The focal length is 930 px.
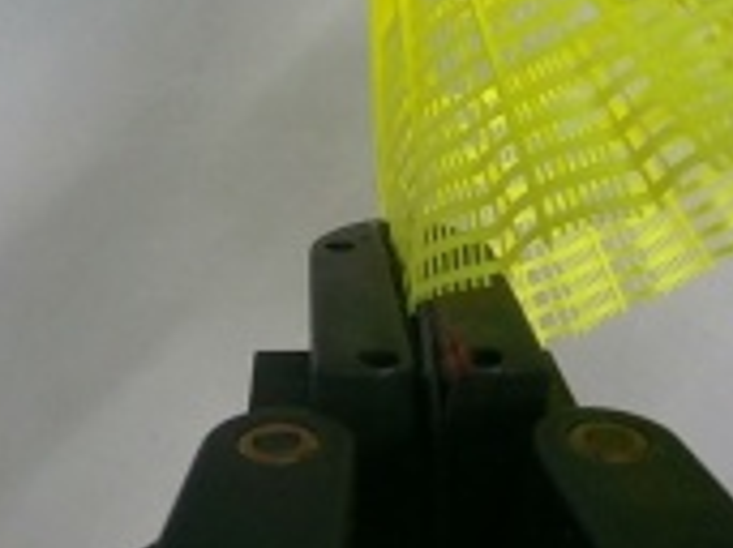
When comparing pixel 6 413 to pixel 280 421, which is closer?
pixel 280 421

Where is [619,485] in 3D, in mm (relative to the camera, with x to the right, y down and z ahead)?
(20, 17, 74)

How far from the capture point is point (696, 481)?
0.07 metres

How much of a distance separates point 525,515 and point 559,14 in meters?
0.05

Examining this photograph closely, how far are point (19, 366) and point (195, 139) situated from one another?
0.164ft

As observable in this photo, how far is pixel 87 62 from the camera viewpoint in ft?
0.53

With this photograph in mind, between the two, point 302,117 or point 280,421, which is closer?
point 280,421

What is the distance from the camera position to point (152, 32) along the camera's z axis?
0.537 ft

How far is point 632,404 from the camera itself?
0.18 m

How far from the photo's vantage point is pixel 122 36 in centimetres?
16.3

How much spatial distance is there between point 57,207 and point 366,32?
0.208ft

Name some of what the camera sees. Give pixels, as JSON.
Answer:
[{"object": "yellow shuttlecock", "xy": [602, 113]}]

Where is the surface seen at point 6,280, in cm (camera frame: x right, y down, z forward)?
(-6.2, 0.1, 15.9)

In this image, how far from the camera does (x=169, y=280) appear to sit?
0.17 metres

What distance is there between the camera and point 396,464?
0.285ft

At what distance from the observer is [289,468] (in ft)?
0.25

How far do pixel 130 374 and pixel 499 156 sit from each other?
0.09 metres
